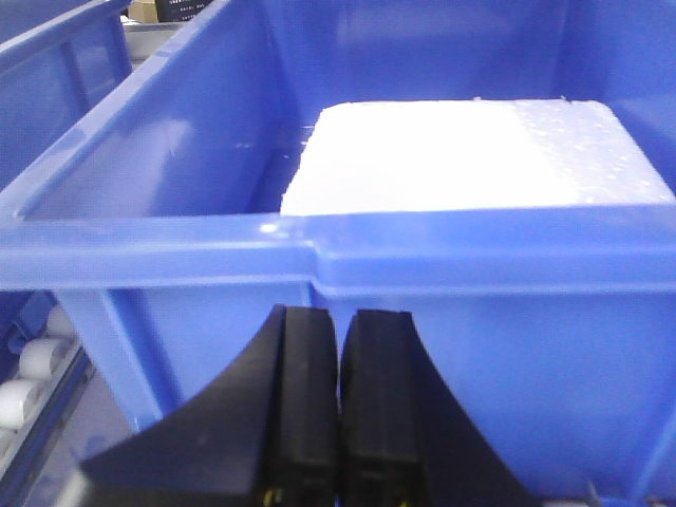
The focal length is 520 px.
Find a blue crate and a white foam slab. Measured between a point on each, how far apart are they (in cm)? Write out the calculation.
Blue crate: at (423, 265), depth ≈ 15.1 cm
White foam slab: at (465, 158), depth ≈ 38.6 cm
Gap in the image plane ≈ 9.8 cm
Depth gap = 38.6 - 15.1 = 23.5 cm
Straight-line distance = √(gap in the image plane² + depth gap²) = √(9.8² + 23.5²) = 25.5 cm
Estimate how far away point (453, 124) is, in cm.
44.2
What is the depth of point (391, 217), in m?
0.165
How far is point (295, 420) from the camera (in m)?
0.083
